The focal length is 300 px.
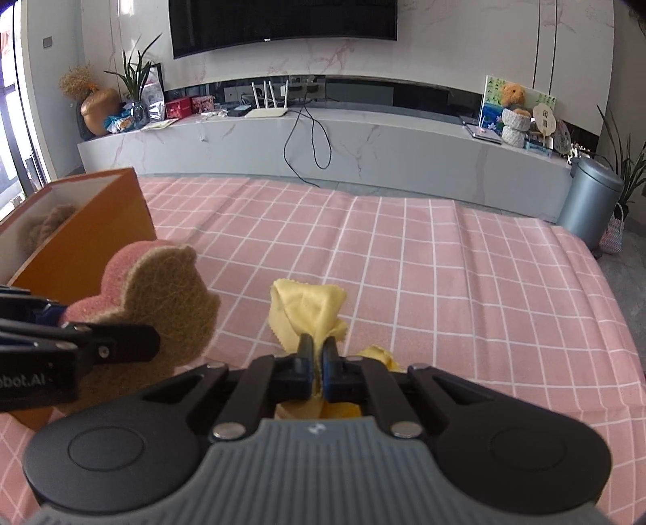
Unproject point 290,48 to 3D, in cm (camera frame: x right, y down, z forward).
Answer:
(-14.5, -112.3, 121.9)

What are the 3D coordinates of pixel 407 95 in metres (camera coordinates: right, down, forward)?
(0.430, -0.858, 1.251)

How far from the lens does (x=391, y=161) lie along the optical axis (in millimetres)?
1248

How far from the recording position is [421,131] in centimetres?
111.9

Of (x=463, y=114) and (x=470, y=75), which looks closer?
(x=470, y=75)

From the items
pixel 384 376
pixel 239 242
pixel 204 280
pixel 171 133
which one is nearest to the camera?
pixel 384 376

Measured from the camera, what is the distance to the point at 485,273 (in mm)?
316

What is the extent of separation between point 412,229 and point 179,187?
41.1 cm

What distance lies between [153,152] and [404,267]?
5.865ft

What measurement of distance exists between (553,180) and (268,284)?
4.568ft

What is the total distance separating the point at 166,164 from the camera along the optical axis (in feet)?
5.15

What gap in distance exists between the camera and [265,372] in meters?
0.09

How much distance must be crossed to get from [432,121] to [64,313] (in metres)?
1.52

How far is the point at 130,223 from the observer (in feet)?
1.01

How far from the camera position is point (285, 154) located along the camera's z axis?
1.36 m

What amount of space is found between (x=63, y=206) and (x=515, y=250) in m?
0.65

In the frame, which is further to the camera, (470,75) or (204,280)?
(470,75)

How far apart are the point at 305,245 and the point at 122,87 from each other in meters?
2.20

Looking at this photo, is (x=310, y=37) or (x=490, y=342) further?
(x=310, y=37)

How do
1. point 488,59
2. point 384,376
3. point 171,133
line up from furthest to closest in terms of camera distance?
point 171,133
point 488,59
point 384,376

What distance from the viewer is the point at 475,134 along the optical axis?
1110 millimetres

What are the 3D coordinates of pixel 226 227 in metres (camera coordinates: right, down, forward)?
(-0.125, -0.060, 0.391)

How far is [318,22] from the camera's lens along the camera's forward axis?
101.8 cm
